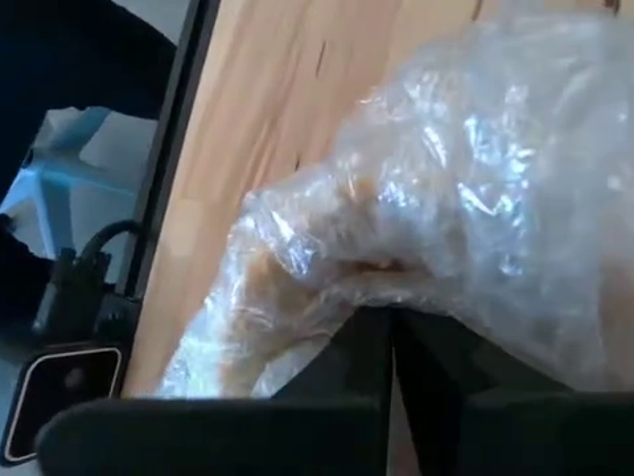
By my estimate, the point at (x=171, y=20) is 250mm from the camera.
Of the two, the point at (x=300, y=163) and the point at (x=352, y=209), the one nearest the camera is the point at (x=352, y=209).
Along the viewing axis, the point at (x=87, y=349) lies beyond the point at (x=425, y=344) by 122mm.
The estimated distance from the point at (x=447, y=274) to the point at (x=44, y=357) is 169mm.
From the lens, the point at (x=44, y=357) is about 181mm away.
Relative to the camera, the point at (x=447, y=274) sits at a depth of 93mm.
